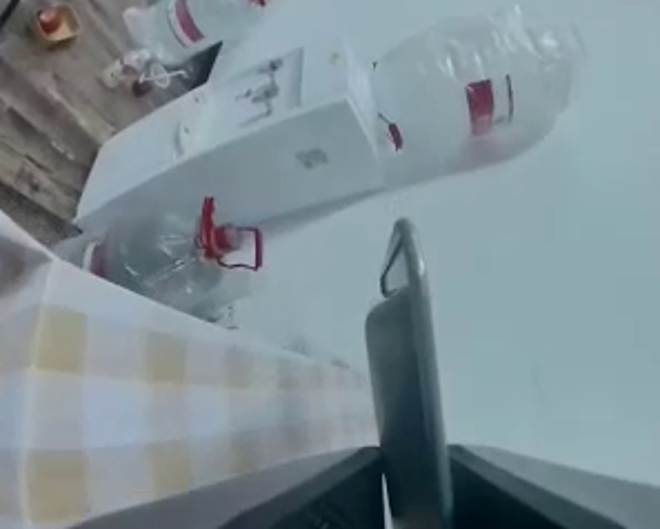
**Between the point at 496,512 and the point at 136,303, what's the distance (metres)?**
0.203

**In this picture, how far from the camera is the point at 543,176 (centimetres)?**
67.8

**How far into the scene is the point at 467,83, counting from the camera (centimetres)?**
61.0

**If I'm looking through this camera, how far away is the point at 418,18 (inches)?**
44.7

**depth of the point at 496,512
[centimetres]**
6.5

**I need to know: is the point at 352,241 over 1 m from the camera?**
no

